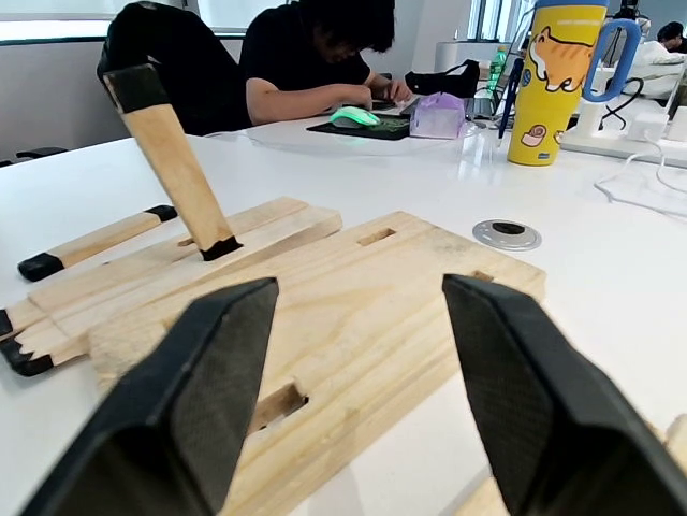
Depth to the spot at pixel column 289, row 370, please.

It's roughly 5.9 inches from the lens.

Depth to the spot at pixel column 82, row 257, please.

It's roughly 11.2 inches from the lens.

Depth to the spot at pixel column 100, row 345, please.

It's roughly 6.6 inches from the lens.

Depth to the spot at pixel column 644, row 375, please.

It's roughly 6.6 inches from the lens.

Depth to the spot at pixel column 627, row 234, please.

It's roughly 11.8 inches from the lens.

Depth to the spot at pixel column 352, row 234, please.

It's roughly 10.3 inches from the lens.

